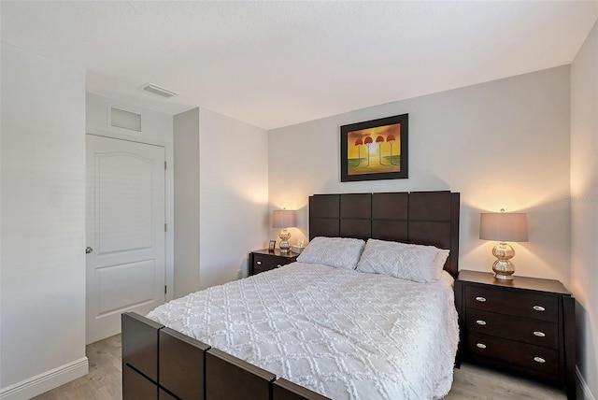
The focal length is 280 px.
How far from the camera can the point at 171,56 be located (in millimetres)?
2160

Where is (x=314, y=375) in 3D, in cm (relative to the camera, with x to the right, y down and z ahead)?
(6, 68, 109)

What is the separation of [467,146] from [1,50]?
3.87 metres

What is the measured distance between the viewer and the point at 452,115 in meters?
2.82

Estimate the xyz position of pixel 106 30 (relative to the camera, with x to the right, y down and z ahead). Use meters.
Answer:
(-1.26, -1.11, 1.83)

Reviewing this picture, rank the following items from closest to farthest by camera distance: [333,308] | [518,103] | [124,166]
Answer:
[333,308] → [518,103] → [124,166]

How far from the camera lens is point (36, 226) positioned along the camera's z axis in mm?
2094

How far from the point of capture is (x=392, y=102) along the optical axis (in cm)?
315

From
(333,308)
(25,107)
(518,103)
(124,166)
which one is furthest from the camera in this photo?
(124,166)

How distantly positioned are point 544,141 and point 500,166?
0.36 meters

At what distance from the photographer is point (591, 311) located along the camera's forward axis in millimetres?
1851

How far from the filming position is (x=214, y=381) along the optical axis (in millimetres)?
1193

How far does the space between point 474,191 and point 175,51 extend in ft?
9.46

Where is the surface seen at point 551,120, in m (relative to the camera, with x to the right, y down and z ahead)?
(2.15, -0.68, 2.38)

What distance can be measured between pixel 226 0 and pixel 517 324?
3019 mm

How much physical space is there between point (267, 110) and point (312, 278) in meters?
2.07

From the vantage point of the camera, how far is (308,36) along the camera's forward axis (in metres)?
1.91

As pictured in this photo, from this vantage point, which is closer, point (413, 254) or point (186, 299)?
point (186, 299)

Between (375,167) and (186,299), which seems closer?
(186,299)

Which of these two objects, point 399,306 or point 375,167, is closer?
point 399,306

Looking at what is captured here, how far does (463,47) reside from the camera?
80.7 inches

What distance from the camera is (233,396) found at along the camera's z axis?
3.71ft

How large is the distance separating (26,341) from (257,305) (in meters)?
1.78
